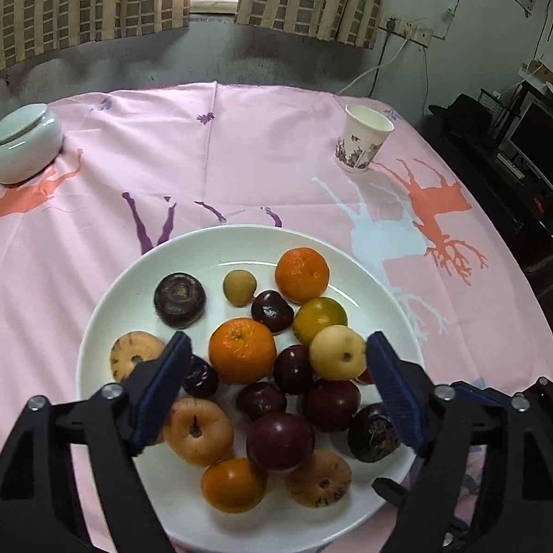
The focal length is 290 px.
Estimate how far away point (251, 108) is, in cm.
45.0
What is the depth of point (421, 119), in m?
1.097
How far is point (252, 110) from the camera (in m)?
0.445
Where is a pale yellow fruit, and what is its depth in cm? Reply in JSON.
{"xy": [338, 349], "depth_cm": 16.4}
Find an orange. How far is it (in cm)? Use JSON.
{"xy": [242, 353], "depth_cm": 17.4}
